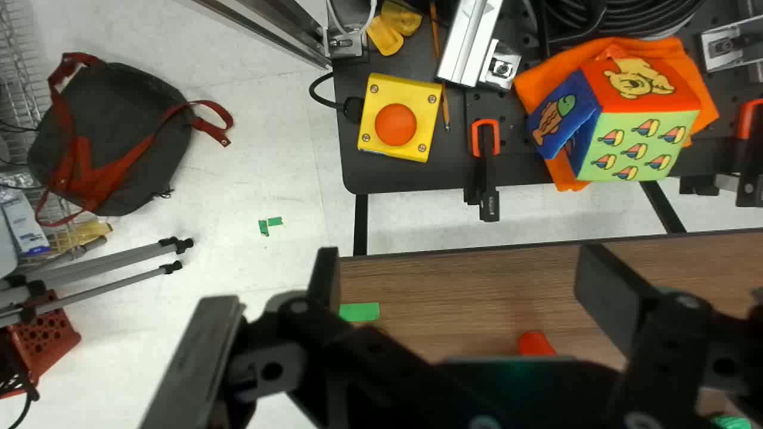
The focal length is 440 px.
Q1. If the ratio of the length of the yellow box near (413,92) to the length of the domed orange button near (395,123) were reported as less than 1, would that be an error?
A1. Yes

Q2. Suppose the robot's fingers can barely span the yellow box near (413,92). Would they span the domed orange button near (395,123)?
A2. Yes

